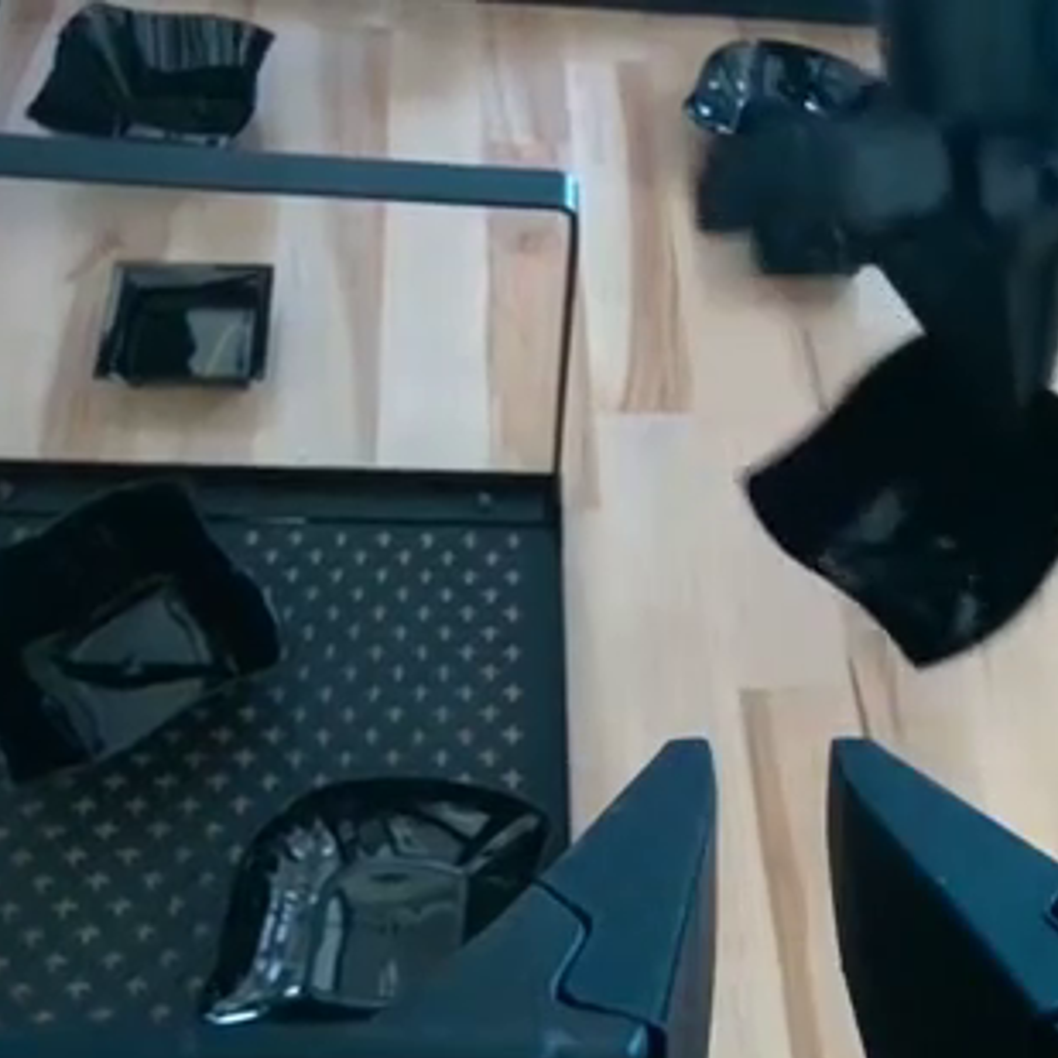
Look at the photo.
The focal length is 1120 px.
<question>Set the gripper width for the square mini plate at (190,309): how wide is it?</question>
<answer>around 6.3cm</answer>
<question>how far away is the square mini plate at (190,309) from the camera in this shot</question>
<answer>around 44.9cm</answer>
